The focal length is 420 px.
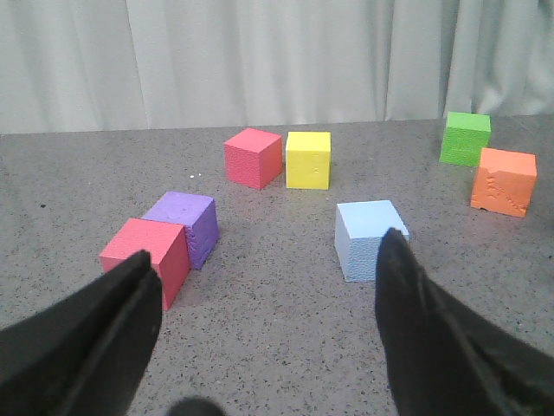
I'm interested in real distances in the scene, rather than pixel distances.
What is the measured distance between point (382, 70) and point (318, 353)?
21.20 inches

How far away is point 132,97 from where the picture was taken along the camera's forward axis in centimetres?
76.4

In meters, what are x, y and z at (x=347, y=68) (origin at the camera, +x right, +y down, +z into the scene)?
(0.123, -0.211, 0.749)

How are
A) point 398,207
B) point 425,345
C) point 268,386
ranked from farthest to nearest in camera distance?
1. point 398,207
2. point 268,386
3. point 425,345

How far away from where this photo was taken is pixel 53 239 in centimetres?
52.0

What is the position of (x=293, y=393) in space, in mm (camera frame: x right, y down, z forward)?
(12, 163, 341)

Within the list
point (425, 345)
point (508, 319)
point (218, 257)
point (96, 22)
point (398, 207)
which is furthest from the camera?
point (96, 22)

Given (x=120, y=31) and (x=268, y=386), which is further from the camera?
(x=120, y=31)

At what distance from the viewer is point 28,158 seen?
27.83 inches

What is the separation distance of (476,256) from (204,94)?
520 mm

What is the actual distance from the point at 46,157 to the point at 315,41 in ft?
1.61

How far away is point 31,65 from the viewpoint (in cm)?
73.5

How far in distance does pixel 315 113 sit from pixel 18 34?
520 mm

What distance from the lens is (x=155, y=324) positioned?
105 millimetres

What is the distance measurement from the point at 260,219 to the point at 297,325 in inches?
6.84

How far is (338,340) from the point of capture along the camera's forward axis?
383 millimetres

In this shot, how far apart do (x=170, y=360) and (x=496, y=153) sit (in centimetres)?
45.7

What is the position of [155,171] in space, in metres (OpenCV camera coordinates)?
(-0.189, -0.027, 0.658)

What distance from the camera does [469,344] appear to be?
0.07m

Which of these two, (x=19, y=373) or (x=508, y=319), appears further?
(x=508, y=319)

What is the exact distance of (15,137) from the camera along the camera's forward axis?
0.78 m

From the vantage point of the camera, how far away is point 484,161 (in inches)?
20.97

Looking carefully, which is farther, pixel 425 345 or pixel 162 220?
pixel 162 220
